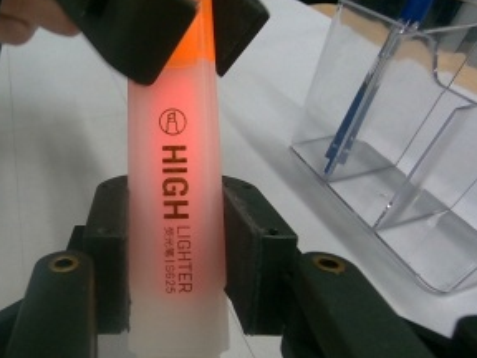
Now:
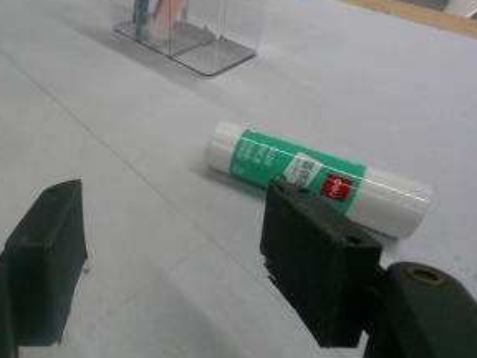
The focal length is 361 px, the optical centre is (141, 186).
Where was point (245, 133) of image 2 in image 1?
out of view
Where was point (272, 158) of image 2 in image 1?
out of view
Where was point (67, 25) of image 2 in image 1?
[229, 122]
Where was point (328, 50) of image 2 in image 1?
out of view
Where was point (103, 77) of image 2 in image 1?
hidden
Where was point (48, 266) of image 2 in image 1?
on the gripper
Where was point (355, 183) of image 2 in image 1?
out of view
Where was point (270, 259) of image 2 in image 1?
on the gripper
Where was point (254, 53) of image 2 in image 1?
out of view
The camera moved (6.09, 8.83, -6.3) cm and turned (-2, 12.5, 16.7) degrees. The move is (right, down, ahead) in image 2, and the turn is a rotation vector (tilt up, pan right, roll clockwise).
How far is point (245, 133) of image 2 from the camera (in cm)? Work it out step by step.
Match in image 1: out of view, so can't triangulate
Estimated depth ≈ 18.0 cm
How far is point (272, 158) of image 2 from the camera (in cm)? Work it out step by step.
Match in image 1: out of view, so can't triangulate
Estimated depth ≈ 17.1 cm
